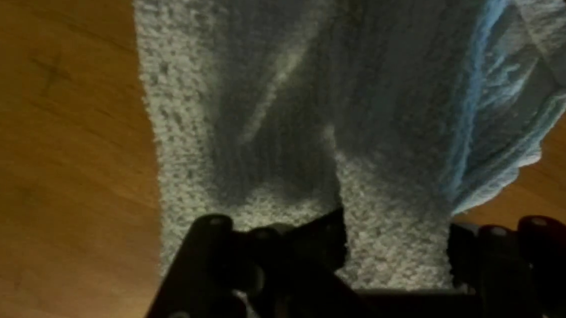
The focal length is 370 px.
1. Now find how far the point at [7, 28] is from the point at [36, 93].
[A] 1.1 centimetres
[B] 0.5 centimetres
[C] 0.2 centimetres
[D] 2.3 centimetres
D
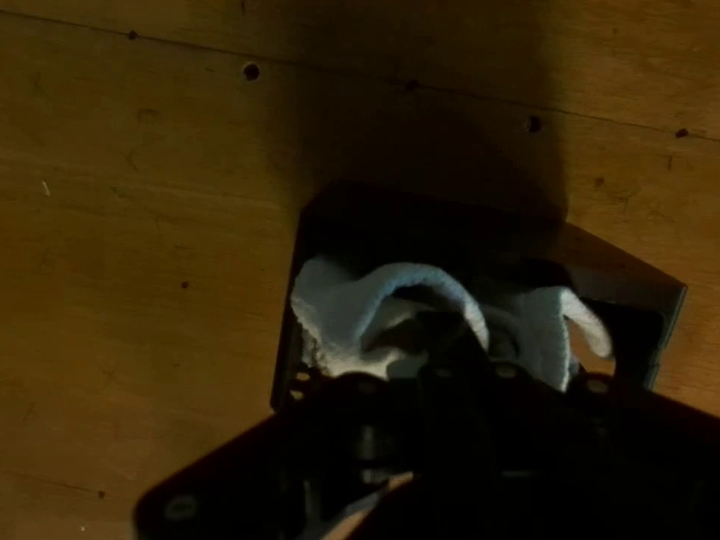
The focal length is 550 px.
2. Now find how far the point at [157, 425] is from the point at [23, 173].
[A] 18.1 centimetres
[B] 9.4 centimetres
A
